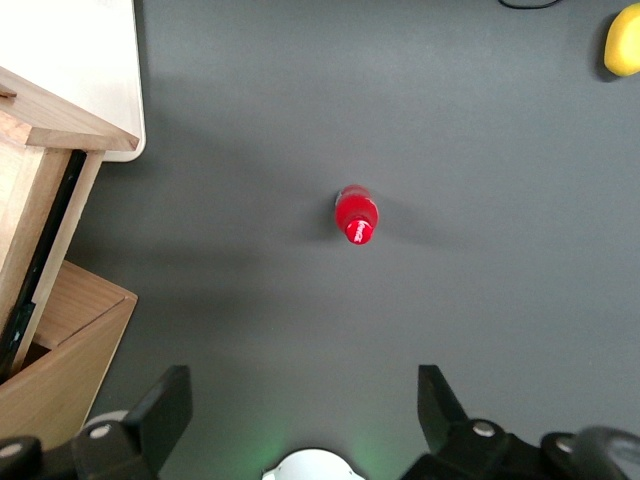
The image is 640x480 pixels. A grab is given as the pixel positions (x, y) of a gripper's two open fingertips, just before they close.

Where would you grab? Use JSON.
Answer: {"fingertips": [[333, 223], [385, 222]]}

